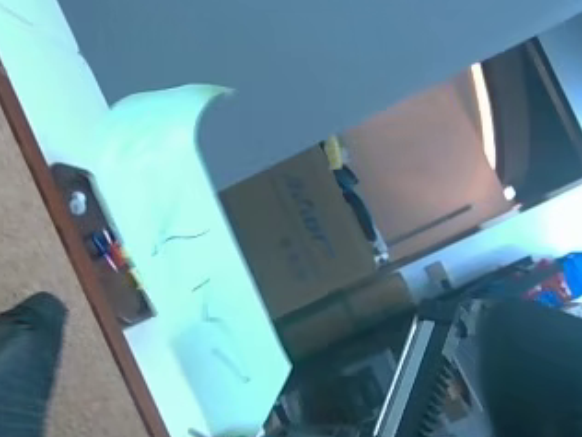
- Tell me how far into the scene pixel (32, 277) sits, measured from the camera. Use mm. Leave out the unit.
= 259
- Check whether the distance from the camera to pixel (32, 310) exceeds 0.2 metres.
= no
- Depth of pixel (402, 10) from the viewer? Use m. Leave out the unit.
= 0.721
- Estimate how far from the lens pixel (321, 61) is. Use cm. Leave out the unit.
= 73.1
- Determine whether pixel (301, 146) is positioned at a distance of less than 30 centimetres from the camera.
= no
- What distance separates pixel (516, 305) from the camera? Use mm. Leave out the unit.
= 95
